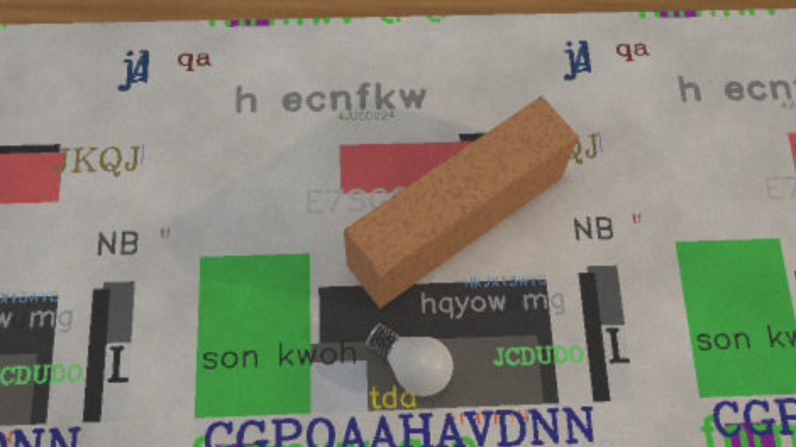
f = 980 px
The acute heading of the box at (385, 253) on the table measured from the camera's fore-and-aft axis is 50°.
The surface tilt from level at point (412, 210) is 0°.
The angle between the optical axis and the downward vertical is 22°.
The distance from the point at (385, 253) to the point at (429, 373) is 5.6 centimetres.
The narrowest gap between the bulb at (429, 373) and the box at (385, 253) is 1.1 centimetres.
